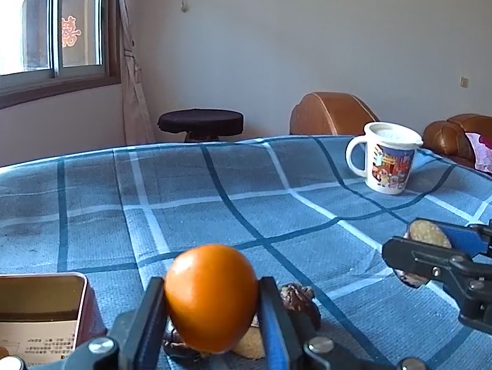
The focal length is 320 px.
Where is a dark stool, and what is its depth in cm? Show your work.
Position in the image: (201, 124)
Edge pixels: (158, 125), (243, 125)
Apparent size = 243 − 158 = 85 px
Physical size ≈ 57.5 cm
Distance from the camera = focal length × physical size ÷ apparent size = 320 × 57.5 ÷ 85 = 216.5 cm
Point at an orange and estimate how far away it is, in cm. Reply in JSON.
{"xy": [210, 284], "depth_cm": 10.0}
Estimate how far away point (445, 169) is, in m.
0.431
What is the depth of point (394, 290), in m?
0.242
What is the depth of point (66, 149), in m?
1.661
